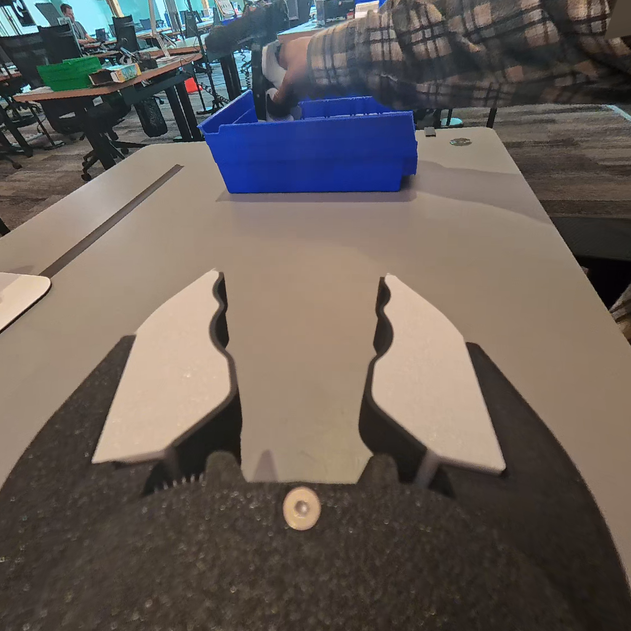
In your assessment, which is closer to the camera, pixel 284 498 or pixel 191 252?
pixel 284 498

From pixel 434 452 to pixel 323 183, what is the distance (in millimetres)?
431

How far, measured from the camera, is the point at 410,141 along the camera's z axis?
1.212 ft

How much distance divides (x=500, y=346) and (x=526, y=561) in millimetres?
228

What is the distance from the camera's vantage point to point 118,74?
1683 mm

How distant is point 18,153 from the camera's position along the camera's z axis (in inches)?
133.11

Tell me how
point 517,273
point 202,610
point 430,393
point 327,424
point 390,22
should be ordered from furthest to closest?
point 390,22 > point 517,273 > point 327,424 > point 430,393 > point 202,610

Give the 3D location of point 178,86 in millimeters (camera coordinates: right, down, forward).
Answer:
(-1281, -2137, 2689)

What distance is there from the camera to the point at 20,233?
457 mm

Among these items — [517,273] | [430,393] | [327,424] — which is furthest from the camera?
[517,273]

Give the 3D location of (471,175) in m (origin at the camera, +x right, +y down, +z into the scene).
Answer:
(0.225, -0.205, 0.442)

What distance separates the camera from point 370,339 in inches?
10.27

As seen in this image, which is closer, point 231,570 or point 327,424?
point 231,570

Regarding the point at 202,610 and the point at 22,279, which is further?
the point at 22,279

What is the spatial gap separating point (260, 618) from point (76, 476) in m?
0.041

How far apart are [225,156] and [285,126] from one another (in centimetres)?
10.5

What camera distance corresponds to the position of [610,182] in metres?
1.764

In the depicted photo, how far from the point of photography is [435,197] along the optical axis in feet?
1.342

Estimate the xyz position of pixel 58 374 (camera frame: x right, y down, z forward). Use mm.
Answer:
(-225, 50, 265)

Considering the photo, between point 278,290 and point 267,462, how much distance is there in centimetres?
16.3

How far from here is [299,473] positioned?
197 mm

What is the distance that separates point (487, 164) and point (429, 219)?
18.5cm

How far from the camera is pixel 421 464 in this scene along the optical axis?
0.219 feet
